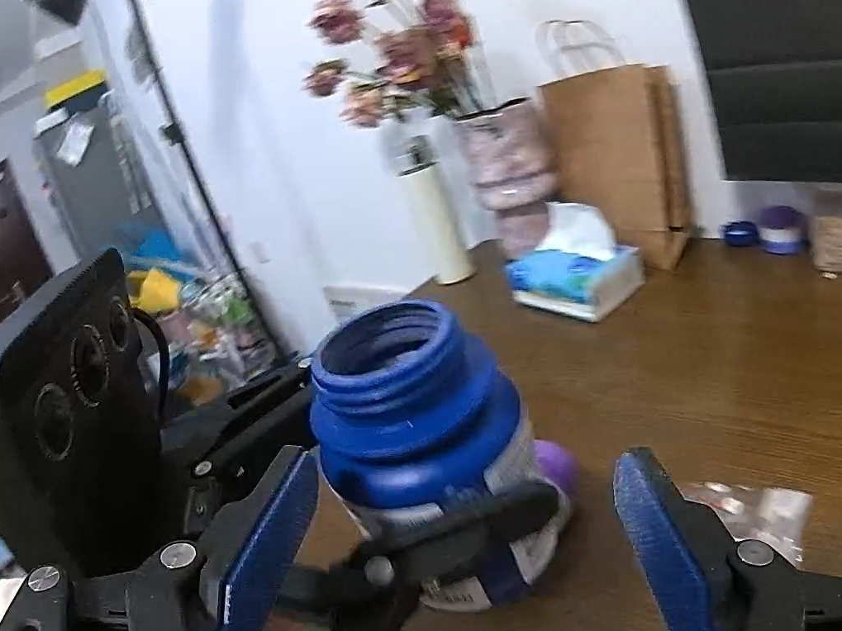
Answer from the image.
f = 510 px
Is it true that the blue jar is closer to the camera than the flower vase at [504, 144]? yes
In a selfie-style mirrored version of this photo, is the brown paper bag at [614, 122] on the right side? no
